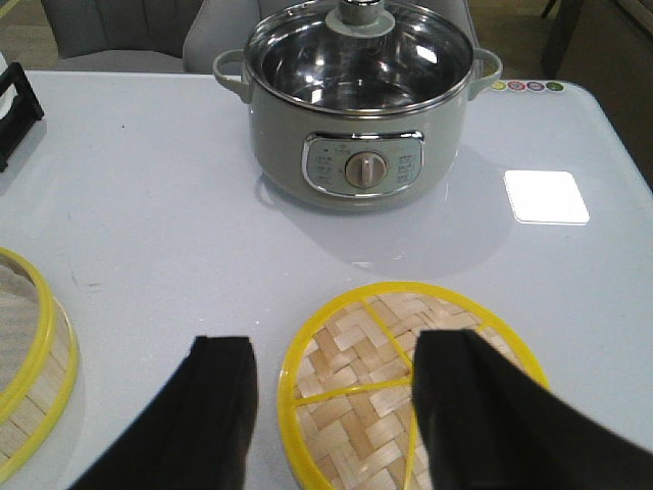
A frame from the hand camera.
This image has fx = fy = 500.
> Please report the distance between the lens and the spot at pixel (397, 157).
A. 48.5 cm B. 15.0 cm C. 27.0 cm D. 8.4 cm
A. 48.5 cm
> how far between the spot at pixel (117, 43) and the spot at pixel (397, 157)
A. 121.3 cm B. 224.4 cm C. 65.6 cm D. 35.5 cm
A. 121.3 cm
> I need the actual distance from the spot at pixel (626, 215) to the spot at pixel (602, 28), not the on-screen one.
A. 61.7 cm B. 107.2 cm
B. 107.2 cm
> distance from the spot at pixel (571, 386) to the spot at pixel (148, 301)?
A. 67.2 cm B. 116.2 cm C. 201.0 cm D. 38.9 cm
D. 38.9 cm
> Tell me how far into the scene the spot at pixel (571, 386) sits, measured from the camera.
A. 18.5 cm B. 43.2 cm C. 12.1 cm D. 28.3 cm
B. 43.2 cm
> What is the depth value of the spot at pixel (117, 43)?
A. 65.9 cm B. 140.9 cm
B. 140.9 cm
